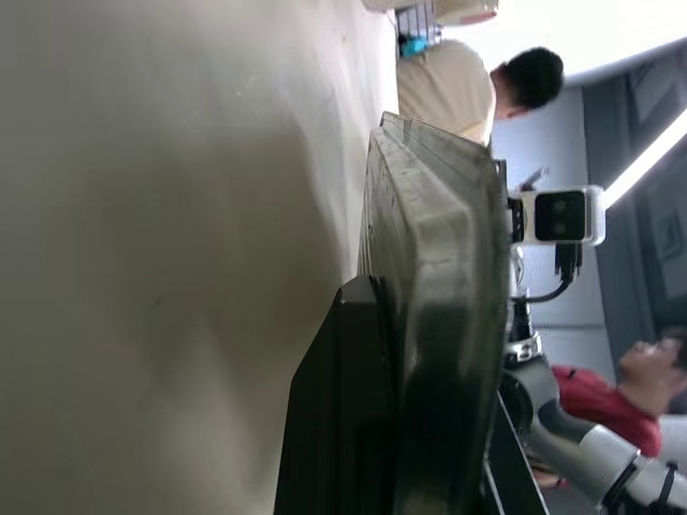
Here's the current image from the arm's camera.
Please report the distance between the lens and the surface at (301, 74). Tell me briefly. Approximately 19 centimeters.
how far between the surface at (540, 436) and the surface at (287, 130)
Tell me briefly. Just about 38 centimeters.
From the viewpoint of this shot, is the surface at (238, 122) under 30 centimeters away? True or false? True.
